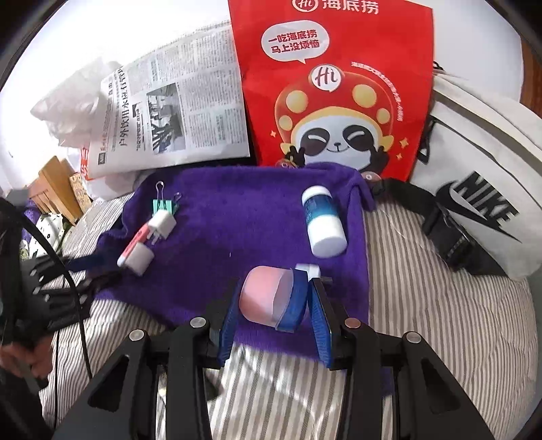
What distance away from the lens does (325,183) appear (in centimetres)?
25.0

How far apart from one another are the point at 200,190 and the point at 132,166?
0.120m

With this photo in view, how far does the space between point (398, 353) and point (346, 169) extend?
21.9 centimetres

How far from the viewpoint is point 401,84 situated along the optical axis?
6.19 inches

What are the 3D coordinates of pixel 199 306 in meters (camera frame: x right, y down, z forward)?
(-0.076, 0.075, 0.187)

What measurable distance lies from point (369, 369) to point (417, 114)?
261 millimetres

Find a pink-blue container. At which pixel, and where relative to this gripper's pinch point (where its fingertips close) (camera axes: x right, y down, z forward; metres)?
[271,298], offset (-0.003, -0.001, -0.026)

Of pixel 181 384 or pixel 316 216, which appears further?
pixel 316 216

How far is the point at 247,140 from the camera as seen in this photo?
25.4 cm

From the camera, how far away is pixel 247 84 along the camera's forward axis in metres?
0.204

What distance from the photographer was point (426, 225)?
208mm

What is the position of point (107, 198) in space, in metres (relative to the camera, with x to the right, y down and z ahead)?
(-0.368, -0.070, 0.346)

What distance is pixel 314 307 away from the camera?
102 mm

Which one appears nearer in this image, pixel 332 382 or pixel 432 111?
pixel 332 382

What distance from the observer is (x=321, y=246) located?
193 millimetres

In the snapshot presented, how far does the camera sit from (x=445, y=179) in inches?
7.62

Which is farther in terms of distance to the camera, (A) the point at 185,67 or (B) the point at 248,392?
(A) the point at 185,67

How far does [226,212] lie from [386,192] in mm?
215
